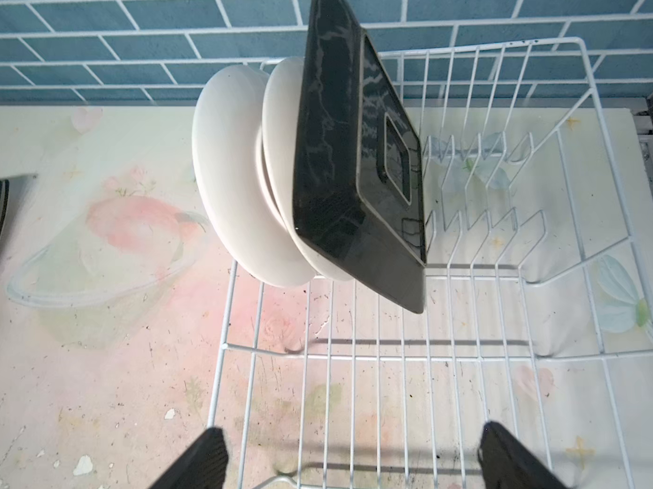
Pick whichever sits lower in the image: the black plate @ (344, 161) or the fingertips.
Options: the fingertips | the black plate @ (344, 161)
the fingertips
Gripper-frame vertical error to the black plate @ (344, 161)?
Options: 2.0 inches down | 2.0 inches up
2.0 inches up
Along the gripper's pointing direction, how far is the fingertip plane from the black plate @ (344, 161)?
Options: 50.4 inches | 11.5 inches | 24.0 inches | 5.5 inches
5.5 inches
